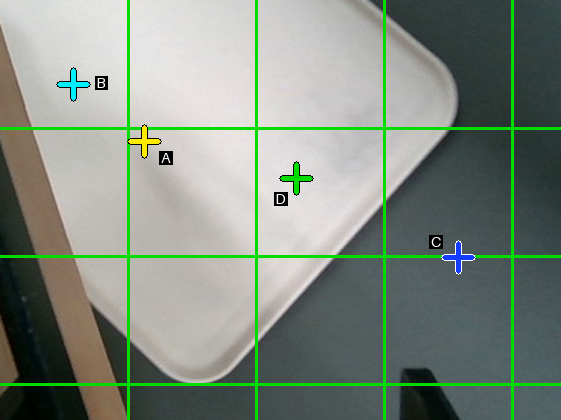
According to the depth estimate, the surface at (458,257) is 0.381 metres from the camera.
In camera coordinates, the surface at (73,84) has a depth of 0.394 metres.
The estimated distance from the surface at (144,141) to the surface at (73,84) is 0.065 metres.
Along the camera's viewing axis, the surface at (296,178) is 0.385 metres out.
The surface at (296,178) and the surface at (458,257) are 0.116 metres apart.
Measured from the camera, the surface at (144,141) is 0.392 metres away.
